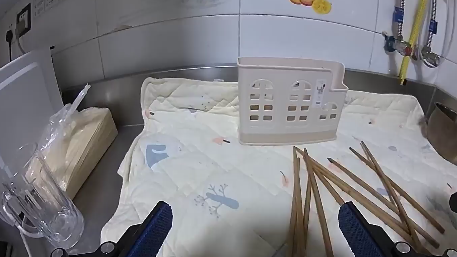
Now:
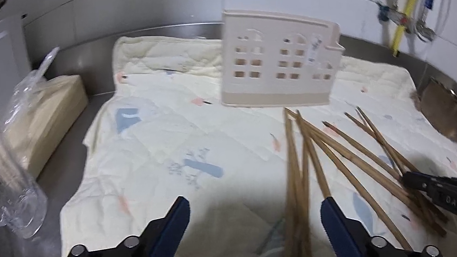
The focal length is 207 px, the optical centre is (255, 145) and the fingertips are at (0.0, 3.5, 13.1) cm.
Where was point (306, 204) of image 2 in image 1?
[305, 233]
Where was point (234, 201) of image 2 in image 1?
[246, 228]
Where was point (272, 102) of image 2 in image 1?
[284, 140]
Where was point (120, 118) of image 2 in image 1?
[150, 153]
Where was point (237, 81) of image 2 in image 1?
[252, 123]
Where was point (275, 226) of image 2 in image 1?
[278, 249]
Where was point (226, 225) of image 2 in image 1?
[239, 247]
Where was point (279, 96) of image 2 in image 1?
[290, 135]
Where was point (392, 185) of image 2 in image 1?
[386, 216]
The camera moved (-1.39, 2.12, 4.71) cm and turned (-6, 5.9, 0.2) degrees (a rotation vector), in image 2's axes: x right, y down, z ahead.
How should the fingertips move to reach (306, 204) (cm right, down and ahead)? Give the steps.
Match in image 1: (305, 233)
Lens distortion: too large to triangulate
Depth ≈ 19.2 cm
Right of the camera ≈ 5.1 cm
Down from the camera ≈ 5.7 cm
Offset = (right, down, depth) − fingertips = (5.1, 5.7, 19.2) − (0.0, 3.5, 13.1) = (5.1, 2.2, 6.1) cm
Between the fingers? no
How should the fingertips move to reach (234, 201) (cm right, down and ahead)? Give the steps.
Match in image 1: (246, 228)
Lens distortion: small
Corrected for the turn = (246, 228) rotated by (6, -5.9, -0.2) degrees = (225, 204)
Shift in x = 225 − 234 = -9 px, too small to triangulate
Depth ≈ 18.9 cm
Right of the camera = (x − centre x) × depth ÷ focal length = (234 − 255) × 18.9 ÷ 207 = -1.9 cm
Down from the camera = (y − centre y) × depth ÷ focal length = (201 − 145) × 18.9 ÷ 207 = 5.1 cm
Offset = (right, down, depth) − fingertips = (-1.9, 5.1, 18.9) − (0.0, 3.5, 13.1) = (-1.9, 1.6, 5.8) cm
Between the fingers? no
